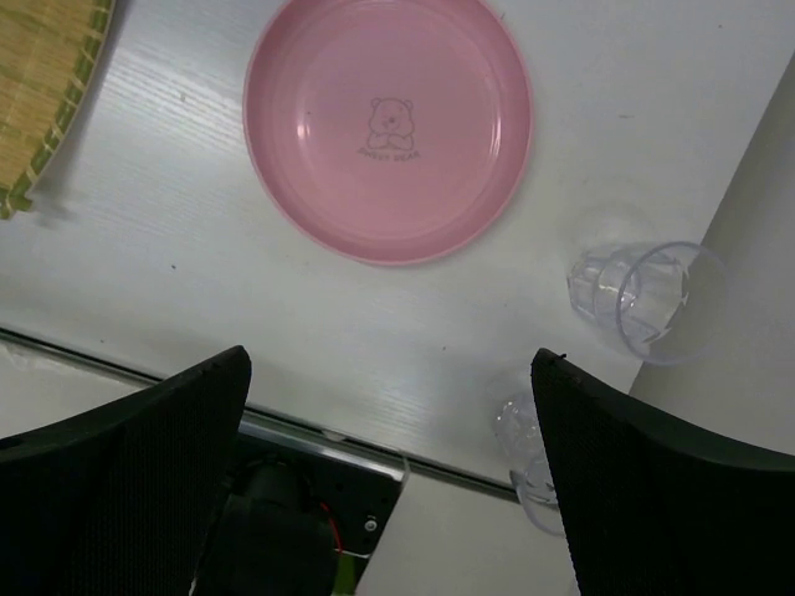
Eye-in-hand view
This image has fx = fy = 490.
required lateral move for the pink plate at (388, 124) = Left
fingers to the pink plate forward along the gripper's pointing direction = 239 mm
